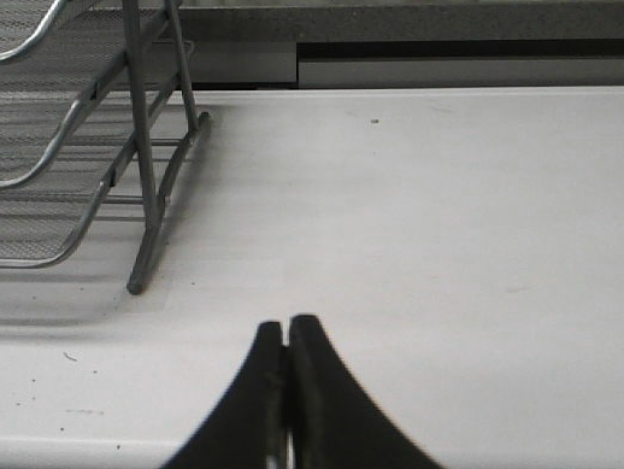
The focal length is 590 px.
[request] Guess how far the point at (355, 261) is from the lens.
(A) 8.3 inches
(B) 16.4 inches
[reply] B
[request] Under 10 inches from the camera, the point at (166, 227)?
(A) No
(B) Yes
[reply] A
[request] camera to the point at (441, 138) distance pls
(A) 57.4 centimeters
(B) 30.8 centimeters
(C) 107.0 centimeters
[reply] A
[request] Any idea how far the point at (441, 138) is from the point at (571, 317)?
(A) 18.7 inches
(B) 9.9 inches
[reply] B
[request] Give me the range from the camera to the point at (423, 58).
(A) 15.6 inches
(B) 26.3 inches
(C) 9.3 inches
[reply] B
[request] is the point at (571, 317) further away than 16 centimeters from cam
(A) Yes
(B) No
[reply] A
